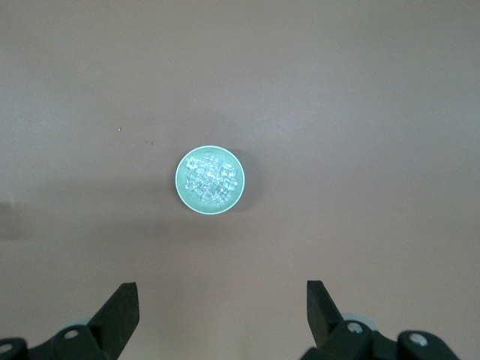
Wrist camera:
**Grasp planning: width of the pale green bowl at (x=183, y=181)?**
13.7 cm

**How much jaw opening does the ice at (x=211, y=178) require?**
10.7 cm

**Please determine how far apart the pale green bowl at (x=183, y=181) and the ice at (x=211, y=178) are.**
5.7 cm

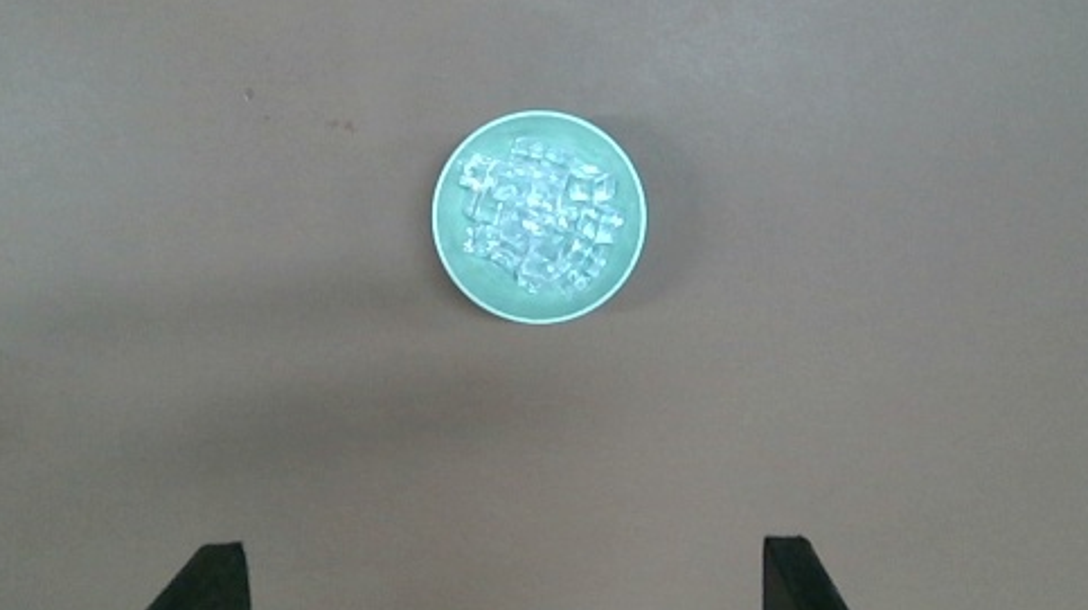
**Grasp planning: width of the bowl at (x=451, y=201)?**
13.7 cm

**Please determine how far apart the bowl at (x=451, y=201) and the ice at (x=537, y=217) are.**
5.7 cm

